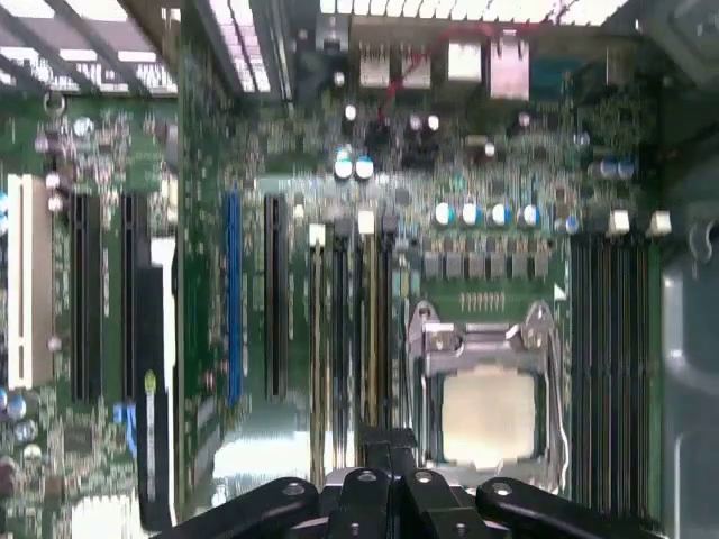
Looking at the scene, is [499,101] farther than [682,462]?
No

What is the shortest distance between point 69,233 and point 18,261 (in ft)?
0.072

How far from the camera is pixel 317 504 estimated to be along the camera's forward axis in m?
0.100

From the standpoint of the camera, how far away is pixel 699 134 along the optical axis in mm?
189

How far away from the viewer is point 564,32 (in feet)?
0.588

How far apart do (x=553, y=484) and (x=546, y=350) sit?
0.063m

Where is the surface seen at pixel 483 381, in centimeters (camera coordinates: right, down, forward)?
(5.7, 4.8, 20.2)

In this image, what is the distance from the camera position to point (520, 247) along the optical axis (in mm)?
210

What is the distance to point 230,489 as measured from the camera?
0.198 metres

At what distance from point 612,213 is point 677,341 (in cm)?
7.4

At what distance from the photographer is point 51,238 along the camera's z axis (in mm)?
190

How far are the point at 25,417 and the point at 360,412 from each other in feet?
0.477

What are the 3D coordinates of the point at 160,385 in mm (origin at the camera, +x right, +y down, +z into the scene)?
(-58, 32, 129)

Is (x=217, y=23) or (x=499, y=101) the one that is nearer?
(x=217, y=23)

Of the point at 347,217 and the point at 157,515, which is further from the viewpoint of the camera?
the point at 347,217

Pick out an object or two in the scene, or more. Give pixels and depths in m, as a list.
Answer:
- processor socket [489, 410]: 0.202 m

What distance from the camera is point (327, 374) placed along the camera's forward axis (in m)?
0.201

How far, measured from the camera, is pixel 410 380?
203 mm
